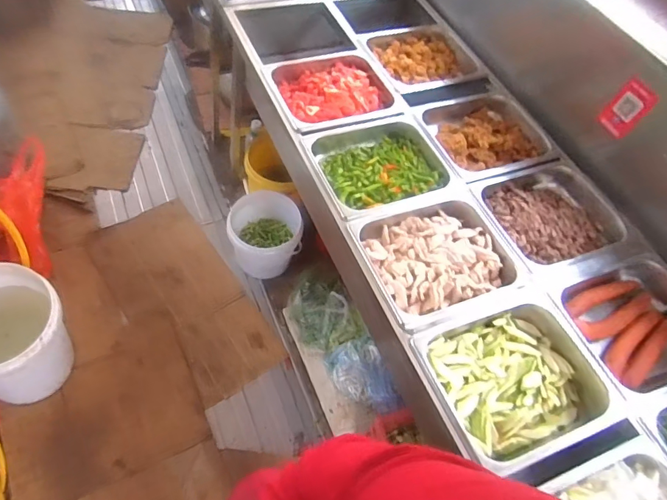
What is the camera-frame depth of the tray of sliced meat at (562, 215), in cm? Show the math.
Edge pixels: (481, 191), (625, 241)
True size parallel to the image plane ≈ 37.2 cm
Size in the image = sqrt((625 - 481)^2 + (241 - 191)^2) = 152 px
Focal length ≈ 450 px
Depth = focal length * true size / size in the image = 450 * 37.2 / 152 = 110.1 cm
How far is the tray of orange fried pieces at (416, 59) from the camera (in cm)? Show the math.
Edge pixels: (366, 44), (481, 76)
True size parallel to the image plane ≈ 36.3 cm
Size in the image = sqrt((481 - 366)^2 + (76 - 44)^2) = 119 px
Depth = focal length * true size / size in the image = 450 * 36.3 / 119 = 137.3 cm
